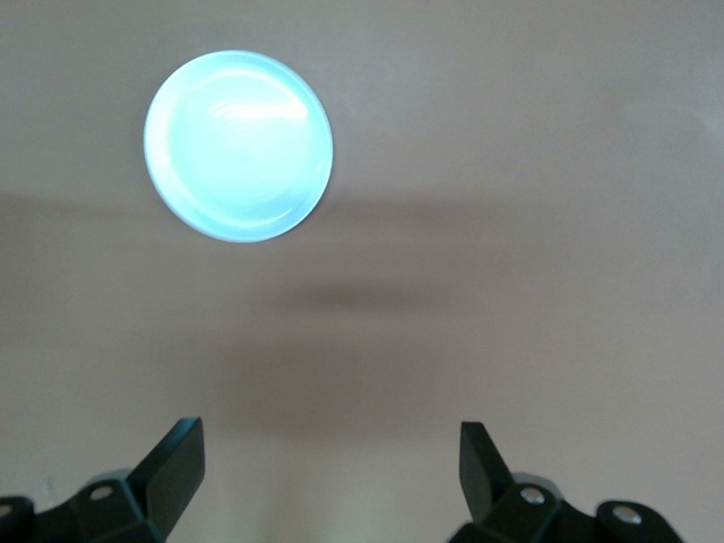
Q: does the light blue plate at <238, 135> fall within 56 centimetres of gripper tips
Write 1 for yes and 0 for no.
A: 1
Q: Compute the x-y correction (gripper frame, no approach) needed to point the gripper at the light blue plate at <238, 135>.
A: left: 11.7 centimetres, up: 16.8 centimetres
